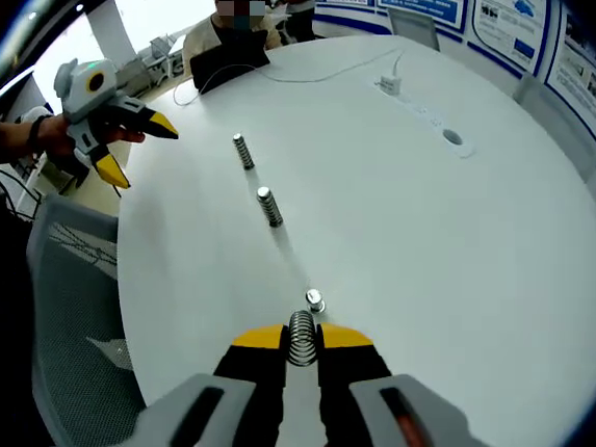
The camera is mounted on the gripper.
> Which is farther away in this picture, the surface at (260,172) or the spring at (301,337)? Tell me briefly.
The surface at (260,172) is deeper.
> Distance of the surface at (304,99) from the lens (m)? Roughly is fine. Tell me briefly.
Around 0.38 metres.
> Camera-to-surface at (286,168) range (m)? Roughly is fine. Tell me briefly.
About 0.29 metres from the camera.
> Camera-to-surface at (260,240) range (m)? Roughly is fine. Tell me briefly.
0.24 metres from the camera.
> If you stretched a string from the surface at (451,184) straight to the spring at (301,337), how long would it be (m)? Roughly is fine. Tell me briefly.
Just about 0.28 metres.
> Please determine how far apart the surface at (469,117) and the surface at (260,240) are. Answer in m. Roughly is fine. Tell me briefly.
Estimated: 0.49 metres.
